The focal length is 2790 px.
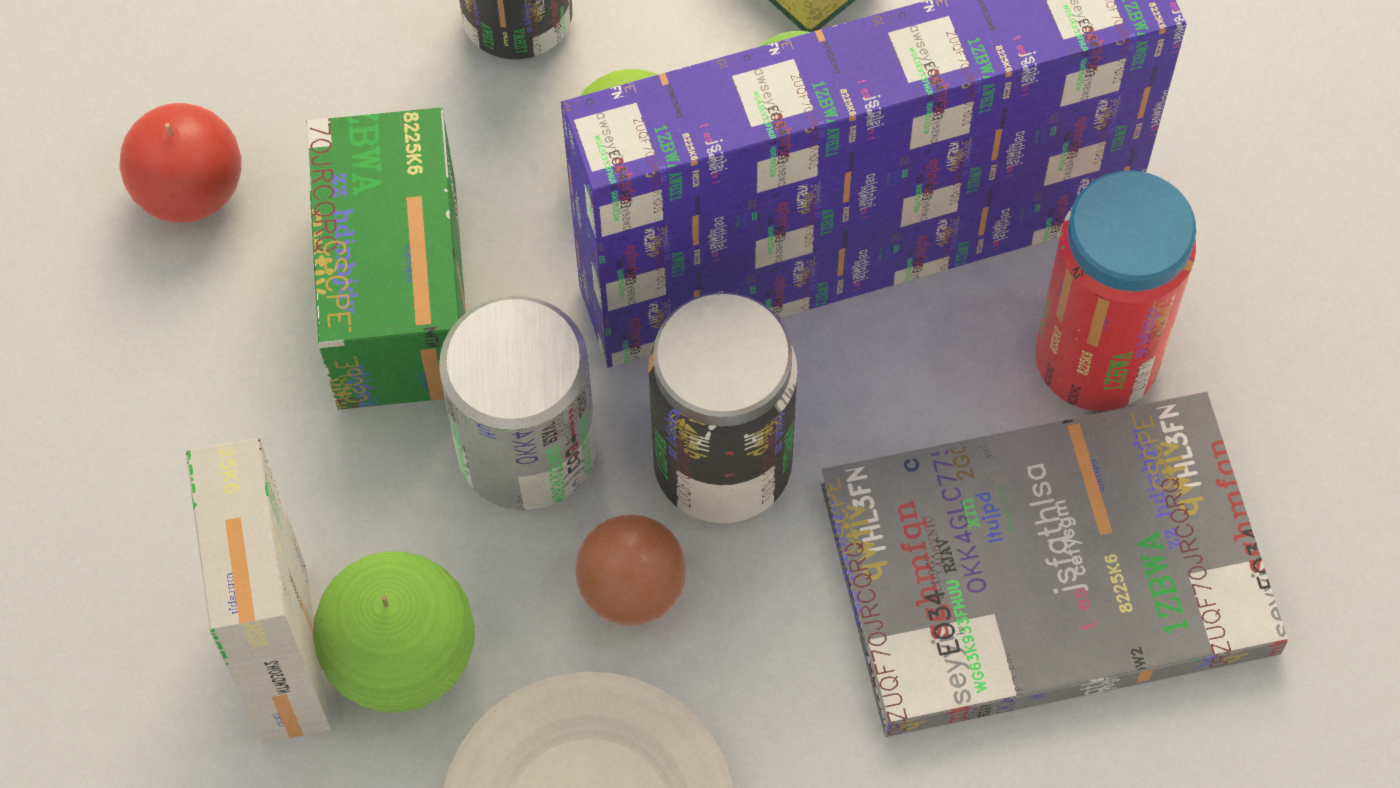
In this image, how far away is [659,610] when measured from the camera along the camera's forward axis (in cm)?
141.0

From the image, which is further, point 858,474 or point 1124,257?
point 858,474

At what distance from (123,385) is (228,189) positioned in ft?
0.395

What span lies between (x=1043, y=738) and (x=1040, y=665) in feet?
0.124

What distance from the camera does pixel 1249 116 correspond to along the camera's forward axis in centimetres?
157.0

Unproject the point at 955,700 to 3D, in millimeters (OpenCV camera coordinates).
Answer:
(128, 154, 1401)

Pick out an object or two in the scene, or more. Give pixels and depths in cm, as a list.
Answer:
- book (1050, 563): 143.3 cm
- box (384, 253): 144.5 cm

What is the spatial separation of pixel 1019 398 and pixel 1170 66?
20.2 centimetres

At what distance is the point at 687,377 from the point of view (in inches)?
53.30

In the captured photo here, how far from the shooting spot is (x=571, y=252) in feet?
5.038

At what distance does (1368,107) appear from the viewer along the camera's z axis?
157.1cm

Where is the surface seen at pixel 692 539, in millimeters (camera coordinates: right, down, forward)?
(-4, 76, 1462)

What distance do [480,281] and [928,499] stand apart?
0.909ft

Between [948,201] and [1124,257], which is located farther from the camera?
[948,201]

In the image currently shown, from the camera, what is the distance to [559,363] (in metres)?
1.384

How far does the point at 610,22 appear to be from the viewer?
5.248 ft

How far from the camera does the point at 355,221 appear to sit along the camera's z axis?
1.453 meters
